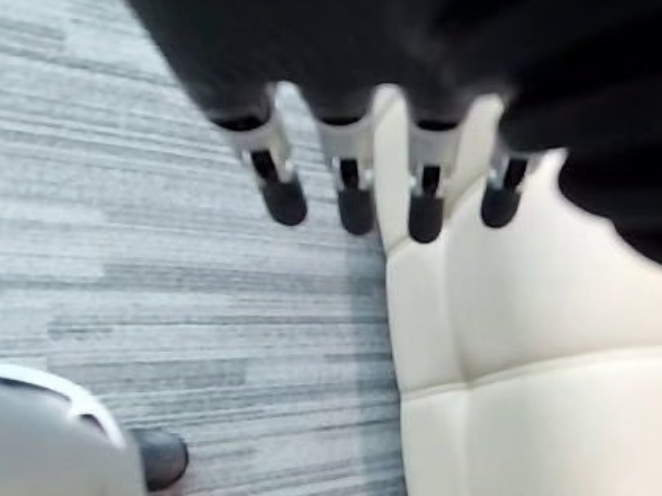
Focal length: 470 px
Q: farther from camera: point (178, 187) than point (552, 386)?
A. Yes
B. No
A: A. Yes
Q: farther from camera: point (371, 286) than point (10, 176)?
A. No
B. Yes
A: B. Yes
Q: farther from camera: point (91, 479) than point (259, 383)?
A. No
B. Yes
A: A. No
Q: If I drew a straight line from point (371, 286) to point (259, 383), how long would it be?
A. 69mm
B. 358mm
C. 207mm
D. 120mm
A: C. 207mm
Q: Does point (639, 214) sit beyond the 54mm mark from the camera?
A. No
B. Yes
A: B. Yes
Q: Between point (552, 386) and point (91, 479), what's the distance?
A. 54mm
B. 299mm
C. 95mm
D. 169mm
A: B. 299mm
